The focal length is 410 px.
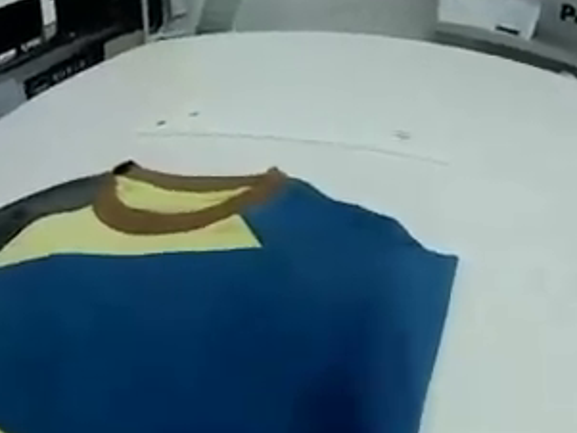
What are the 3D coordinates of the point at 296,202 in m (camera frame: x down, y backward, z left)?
(-0.008, -0.235, -0.004)

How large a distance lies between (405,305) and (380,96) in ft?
1.057

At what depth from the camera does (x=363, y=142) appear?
0.318m

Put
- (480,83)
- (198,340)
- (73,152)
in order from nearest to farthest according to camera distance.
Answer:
(198,340)
(73,152)
(480,83)

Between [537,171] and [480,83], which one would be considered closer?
[537,171]

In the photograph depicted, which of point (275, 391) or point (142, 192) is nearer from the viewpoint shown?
point (275, 391)

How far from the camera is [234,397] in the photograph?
0.436 feet

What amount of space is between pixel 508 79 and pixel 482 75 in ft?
0.168

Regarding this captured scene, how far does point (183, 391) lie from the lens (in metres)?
0.136

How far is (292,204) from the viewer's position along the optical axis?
23.4 cm

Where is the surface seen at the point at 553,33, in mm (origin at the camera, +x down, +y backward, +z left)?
(-1199, -1846, -1439)

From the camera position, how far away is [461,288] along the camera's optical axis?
0.587 ft

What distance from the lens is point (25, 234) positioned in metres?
0.243

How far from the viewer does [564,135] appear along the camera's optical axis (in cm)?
37.3

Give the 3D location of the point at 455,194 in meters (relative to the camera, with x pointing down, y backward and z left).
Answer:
(-0.018, -0.251, -0.108)

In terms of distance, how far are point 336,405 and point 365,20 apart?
98.22 inches

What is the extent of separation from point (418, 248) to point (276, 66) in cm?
44.8

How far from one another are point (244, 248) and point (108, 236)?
0.089 metres

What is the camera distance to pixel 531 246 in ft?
0.674

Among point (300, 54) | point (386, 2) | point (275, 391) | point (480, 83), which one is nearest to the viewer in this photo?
point (275, 391)

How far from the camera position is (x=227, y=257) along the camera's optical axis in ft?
0.652

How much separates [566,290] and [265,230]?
0.538 feet

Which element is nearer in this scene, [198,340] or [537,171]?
[198,340]
